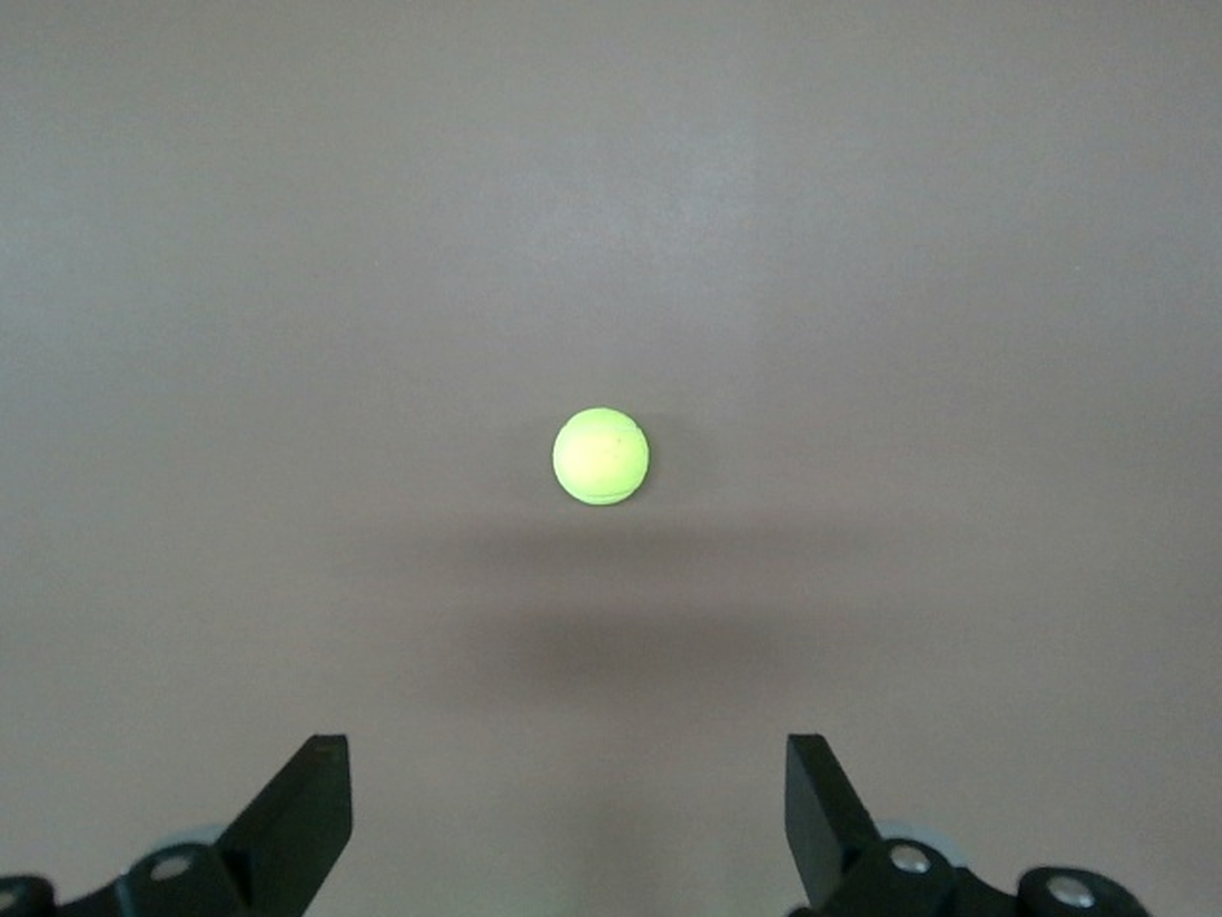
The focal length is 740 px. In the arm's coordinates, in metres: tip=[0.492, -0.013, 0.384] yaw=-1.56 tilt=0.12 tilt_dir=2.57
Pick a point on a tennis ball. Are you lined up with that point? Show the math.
Tennis ball: pixel (600, 457)
Where the gripper would land: (633, 466)
Gap right in the picture ≈ -0.021 m
Gap up in the picture ≈ 0.008 m
Picture right, in the arm's axes = (cos(yaw), sin(yaw)) = (cos(-1.56), sin(-1.56)) = (0.011, -1.000)
Picture up, in the arm's axes = (-sin(yaw), cos(yaw)) = (1.000, 0.011)
Move = gap right × picture right + gap up × picture up = -0.021 × (0.011, -1.000) + 0.008 × (1.000, 0.011) = (0.008, 0.021) m
Target = tip + move = (0.492, -0.013) + (0.008, 0.021) = (0.500, 0.008) m
Length of the move = √(0.008² + 0.021²) = 0.022 m
Lined up (within 0.02 m)? 0.022 ≥ 0.02, so no
